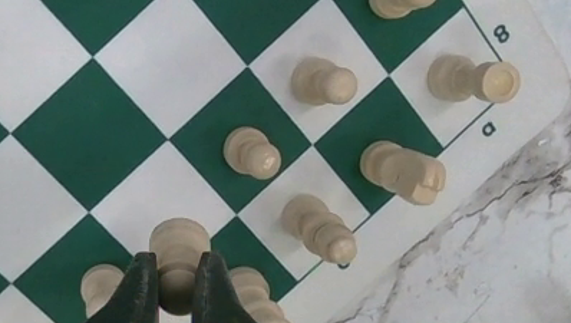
Between the surface at (x=461, y=272) and the surface at (x=135, y=195), the one that lies farther from the camera is the surface at (x=461, y=272).
Of the two, the surface at (x=426, y=16) and the surface at (x=178, y=306), the farther is the surface at (x=426, y=16).
Of the pair the surface at (x=458, y=198) and the surface at (x=188, y=82), the one farther out is the surface at (x=458, y=198).
The distance from the camera to the surface at (x=293, y=260) is 0.233 m.
From the surface at (x=458, y=198) to the surface at (x=426, y=16) it is 0.070 m.
Between the surface at (x=188, y=82) and the surface at (x=135, y=195), the distance is 0.043 m.
